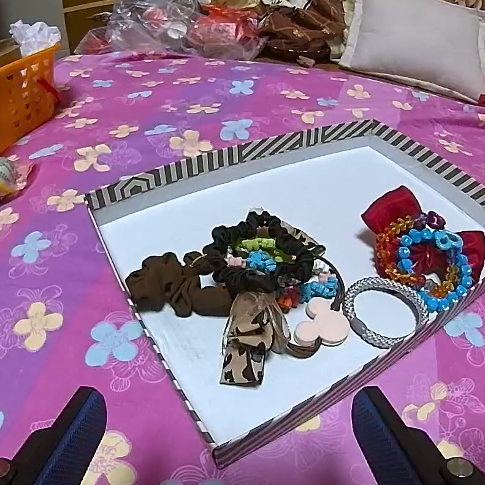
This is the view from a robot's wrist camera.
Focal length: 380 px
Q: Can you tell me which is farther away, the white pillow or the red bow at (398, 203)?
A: The white pillow.
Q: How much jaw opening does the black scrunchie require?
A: 59 mm.
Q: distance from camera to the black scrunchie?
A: 223 mm.
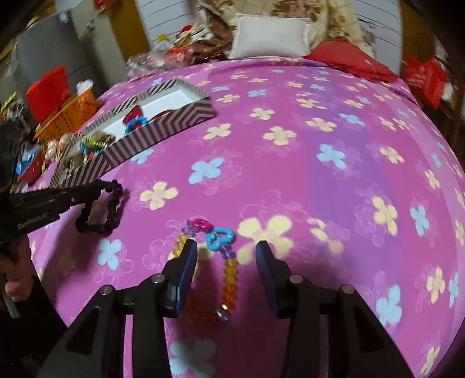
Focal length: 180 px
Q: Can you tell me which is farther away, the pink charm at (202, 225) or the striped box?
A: The striped box.
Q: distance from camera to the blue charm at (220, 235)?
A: 141 mm.
